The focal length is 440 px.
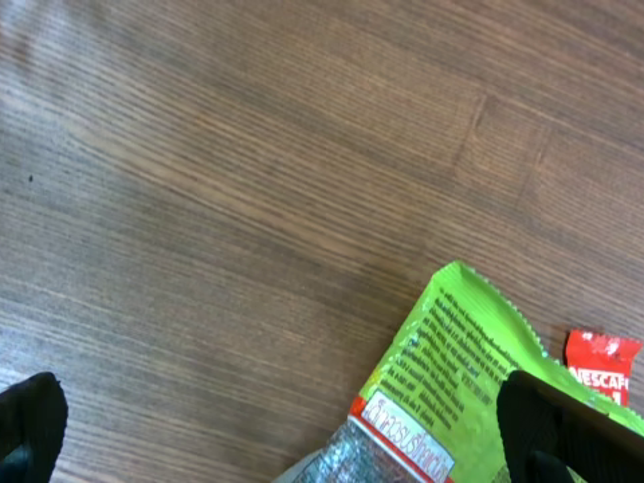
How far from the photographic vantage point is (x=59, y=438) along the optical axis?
0.292 ft

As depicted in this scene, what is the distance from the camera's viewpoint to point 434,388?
174 mm

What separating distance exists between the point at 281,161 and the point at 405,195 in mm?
58

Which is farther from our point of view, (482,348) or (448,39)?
(448,39)

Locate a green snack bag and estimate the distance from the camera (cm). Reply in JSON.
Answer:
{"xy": [471, 362], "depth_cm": 18.2}

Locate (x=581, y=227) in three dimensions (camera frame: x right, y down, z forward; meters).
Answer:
(0.124, -0.007, 0.220)

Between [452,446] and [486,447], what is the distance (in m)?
0.018

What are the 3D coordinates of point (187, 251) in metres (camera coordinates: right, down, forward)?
(-0.057, 0.004, 0.180)

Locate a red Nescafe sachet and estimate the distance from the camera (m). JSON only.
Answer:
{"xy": [601, 365], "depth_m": 0.213}

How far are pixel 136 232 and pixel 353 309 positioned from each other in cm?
9.9

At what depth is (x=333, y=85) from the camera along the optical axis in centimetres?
19.3

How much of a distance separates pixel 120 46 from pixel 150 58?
13 millimetres

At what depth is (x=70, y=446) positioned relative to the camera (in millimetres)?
171

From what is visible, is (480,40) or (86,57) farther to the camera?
(480,40)

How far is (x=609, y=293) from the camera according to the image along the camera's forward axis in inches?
8.78

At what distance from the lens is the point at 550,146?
0.216m

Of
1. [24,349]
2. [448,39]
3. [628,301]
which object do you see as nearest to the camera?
[24,349]

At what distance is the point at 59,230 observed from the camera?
0.169 metres

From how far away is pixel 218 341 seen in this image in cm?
18.3
